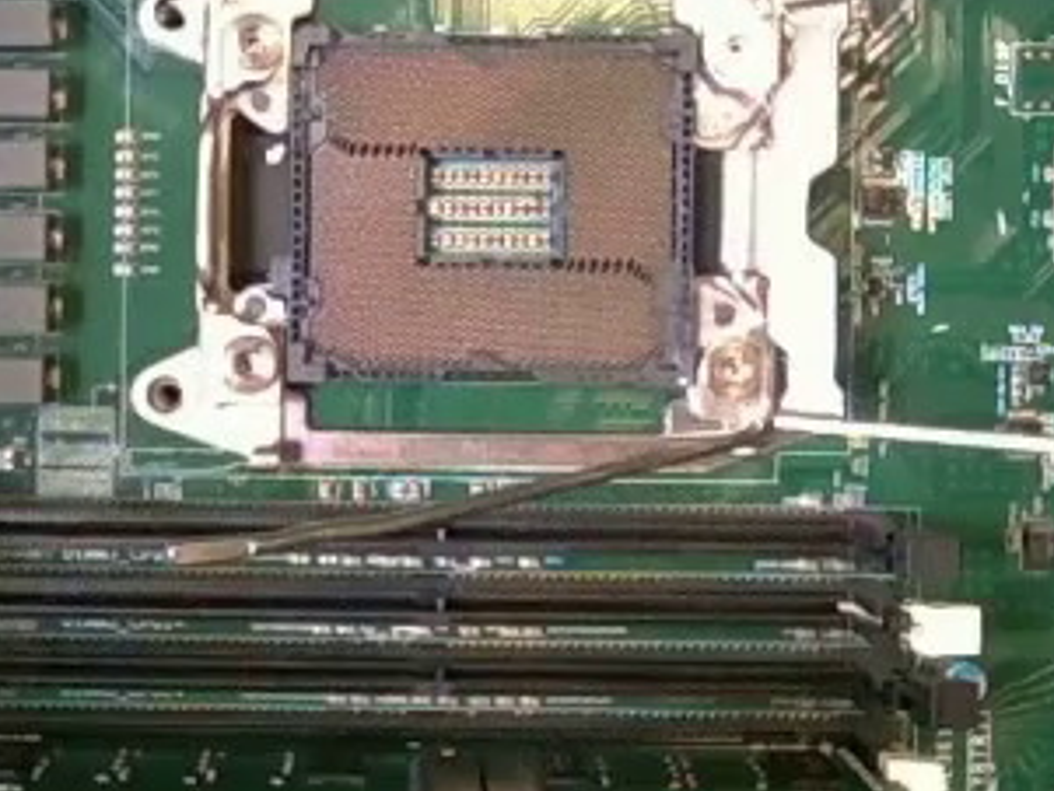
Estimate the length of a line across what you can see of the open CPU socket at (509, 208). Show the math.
True size ≈ 8.6 cm
Endpoints: (197, 208), (807, 208)
Size in pixels = 807 − 197 = 610 px
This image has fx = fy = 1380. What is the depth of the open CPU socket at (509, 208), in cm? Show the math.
Distance from the camera = focal length × true size / size in pixels = 1380 × 8.6 / 610 = 19.5 cm
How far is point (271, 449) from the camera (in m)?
0.198
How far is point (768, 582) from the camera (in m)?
0.201
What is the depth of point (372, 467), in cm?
20.4
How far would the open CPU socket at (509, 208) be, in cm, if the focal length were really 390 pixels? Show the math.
Distance from the camera = focal length × true size / size in pixels = 390 × 8.6 / 610 = 5.5 cm
